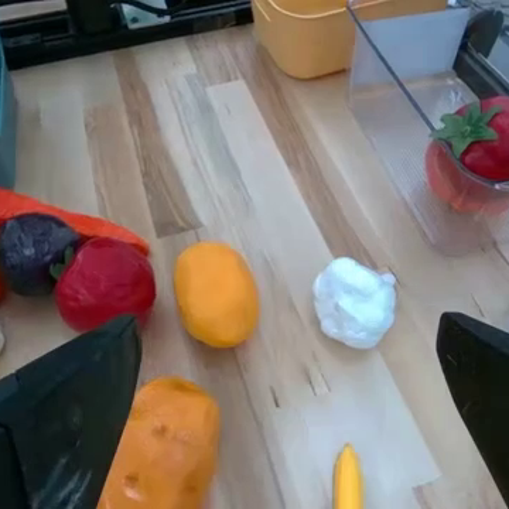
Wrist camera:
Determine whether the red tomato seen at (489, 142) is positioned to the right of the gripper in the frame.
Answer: yep
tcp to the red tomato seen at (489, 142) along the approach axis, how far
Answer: Roughly 19.6cm.
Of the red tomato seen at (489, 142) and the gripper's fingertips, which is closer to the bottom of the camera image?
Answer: The gripper's fingertips.
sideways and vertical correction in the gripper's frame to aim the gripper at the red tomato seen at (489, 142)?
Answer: Right 14.1cm, then up 2.3cm.
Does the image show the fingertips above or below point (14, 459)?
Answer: Above.
